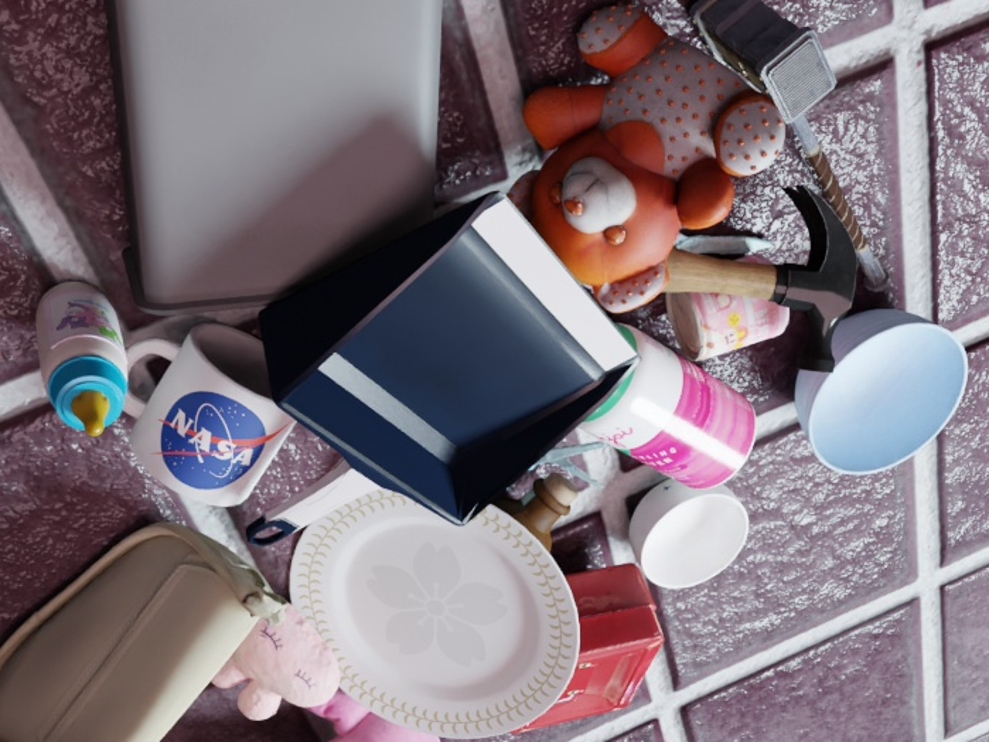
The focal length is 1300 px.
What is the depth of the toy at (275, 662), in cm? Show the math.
Endpoints: (241, 713), (319, 634)
Actual size ≈ 9.1 cm
Size in pixels = √((319 − 241)² + (713 − 634)²) = 111 px
Distance from the camera = focal length × actual size / size in pixels = 1300 × 9.1 / 111 = 106.6 cm
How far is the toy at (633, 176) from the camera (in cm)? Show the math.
Endpoints: (725, 65), (559, 258)
Actual size ≈ 16.8 cm
Size in pixels = √((725 − 559)² + (258 − 65)²) = 255 px
Distance from the camera = focal length × actual size / size in pixels = 1300 × 16.8 / 255 = 85.6 cm
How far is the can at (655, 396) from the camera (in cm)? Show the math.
Endpoints: (601, 402), (744, 465)
Actual size ≈ 12.3 cm
Size in pixels = √((744 − 601)² + (465 − 402)²) = 156 px
Distance from the camera = focal length × actual size / size in pixels = 1300 × 12.3 / 156 = 102.5 cm
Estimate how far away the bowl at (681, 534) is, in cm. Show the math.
Endpoints: (628, 533), (749, 533)
Actual size ≈ 10.6 cm
Size in pixels = 749 − 628 = 121 px
Distance from the camera = focal length × actual size / size in pixels = 1300 × 10.6 / 121 = 113.9 cm
